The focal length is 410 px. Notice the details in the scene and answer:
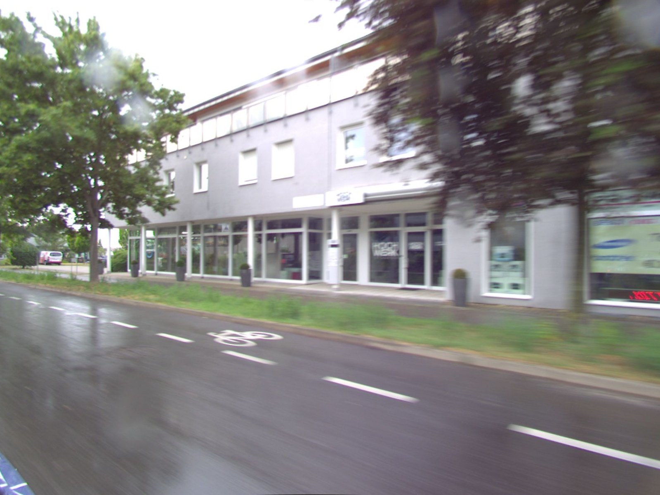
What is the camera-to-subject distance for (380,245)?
16.8 metres

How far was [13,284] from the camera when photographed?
20116 mm

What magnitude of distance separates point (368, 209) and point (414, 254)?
2.53 meters

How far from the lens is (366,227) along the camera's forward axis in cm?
1724

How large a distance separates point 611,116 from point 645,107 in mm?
326

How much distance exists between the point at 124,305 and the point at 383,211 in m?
9.57

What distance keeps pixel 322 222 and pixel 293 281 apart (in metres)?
4.07

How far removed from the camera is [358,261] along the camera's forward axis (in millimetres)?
20530

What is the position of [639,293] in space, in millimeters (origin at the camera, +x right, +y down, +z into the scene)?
(7211, 1049, 9965)

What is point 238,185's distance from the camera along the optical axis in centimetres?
1886

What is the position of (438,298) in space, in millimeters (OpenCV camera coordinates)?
(3441, 1587, 13269)

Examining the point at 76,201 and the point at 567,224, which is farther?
the point at 76,201

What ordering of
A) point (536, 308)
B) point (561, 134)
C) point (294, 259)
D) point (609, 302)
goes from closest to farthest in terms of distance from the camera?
1. point (561, 134)
2. point (609, 302)
3. point (536, 308)
4. point (294, 259)

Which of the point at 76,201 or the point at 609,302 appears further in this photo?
the point at 76,201

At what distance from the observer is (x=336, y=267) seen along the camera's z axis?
50.1 ft

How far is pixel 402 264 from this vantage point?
19.5m

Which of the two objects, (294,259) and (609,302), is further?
(294,259)

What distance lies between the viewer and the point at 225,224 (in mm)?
21204

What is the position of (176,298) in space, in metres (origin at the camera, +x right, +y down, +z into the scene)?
(-4.56, 1.48, 12.04)

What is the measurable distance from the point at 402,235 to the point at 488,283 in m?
4.68

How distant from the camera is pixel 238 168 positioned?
18838 millimetres

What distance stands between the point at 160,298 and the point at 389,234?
999 centimetres

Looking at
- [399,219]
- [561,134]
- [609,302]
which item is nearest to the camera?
[561,134]
